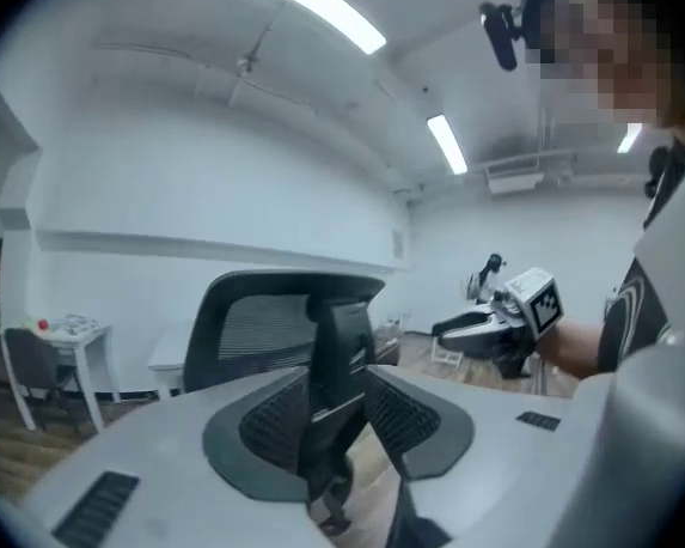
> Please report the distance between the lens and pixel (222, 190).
roughly 1.44 meters
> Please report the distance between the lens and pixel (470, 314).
roughly 0.27 meters
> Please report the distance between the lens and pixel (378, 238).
roughly 3.15 meters
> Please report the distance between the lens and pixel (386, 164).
roughly 2.59 meters
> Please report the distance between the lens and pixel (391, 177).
roughly 3.09 meters
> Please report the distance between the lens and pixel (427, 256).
roughly 3.79 meters
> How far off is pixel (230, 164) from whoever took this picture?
roughly 1.46 meters
